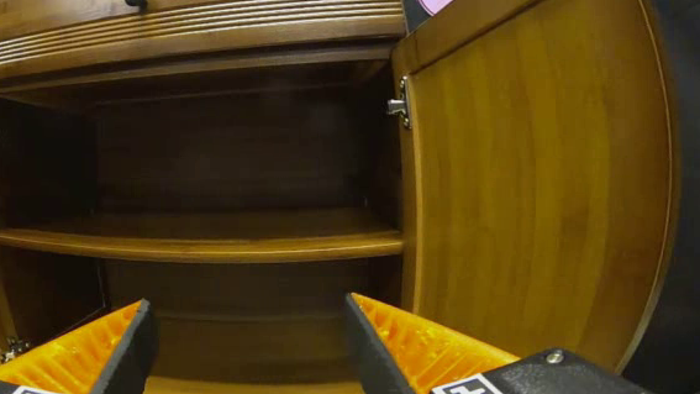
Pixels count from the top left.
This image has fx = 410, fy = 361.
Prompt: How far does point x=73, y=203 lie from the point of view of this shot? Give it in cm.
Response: It's about 61.9 centimeters away.

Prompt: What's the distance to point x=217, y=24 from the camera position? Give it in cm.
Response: Approximately 33.8 centimeters.

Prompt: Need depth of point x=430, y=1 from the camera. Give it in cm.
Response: Roughly 90.2 centimeters.

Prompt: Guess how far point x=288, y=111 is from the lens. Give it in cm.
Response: Approximately 73.7 centimeters.

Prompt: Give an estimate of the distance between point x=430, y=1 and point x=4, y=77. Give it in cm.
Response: ~96.2 centimeters

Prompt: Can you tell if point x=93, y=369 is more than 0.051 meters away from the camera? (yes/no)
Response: Yes

